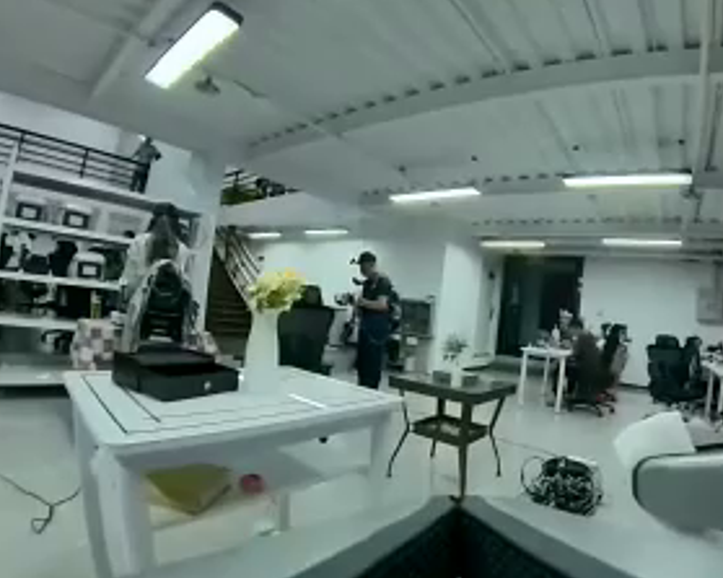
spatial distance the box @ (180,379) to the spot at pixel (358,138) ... 3.89m
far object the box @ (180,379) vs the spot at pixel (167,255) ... The spot at pixel (167,255)
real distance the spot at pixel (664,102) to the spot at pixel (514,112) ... 1.27m
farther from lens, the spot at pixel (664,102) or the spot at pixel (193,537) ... The spot at pixel (664,102)
